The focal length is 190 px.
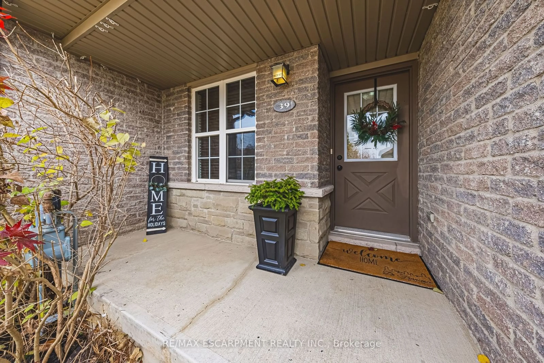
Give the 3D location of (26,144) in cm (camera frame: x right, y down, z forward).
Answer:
(-299, -46, 231)

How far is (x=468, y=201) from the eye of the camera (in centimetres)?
134

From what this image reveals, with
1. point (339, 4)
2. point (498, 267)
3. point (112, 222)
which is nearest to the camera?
point (498, 267)

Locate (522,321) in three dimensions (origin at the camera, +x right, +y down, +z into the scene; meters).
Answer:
(1.20, 0.67, 0.91)

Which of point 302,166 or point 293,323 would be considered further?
point 302,166

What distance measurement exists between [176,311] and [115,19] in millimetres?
2986

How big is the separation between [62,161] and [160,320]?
2398 mm

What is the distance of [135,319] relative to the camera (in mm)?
1368

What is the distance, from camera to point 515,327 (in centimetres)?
95

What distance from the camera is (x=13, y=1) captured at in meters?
1.86

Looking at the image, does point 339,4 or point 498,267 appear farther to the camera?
point 339,4

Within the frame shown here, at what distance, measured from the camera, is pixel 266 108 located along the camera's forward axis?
267 centimetres

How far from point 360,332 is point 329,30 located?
284 centimetres

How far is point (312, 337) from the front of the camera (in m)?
1.26

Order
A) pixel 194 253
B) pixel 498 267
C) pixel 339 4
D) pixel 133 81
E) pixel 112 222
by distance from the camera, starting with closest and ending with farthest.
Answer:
pixel 498 267 → pixel 112 222 → pixel 339 4 → pixel 194 253 → pixel 133 81

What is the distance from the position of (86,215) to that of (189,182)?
2.09 m

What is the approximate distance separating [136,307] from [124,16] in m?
2.84

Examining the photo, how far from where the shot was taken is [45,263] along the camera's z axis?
130 centimetres

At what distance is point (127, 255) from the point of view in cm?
239

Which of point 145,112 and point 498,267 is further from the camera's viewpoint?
point 145,112

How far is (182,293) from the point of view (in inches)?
65.8

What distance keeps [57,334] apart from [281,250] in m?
1.75

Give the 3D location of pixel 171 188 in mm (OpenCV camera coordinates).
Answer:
(-1882, 139, 3531)
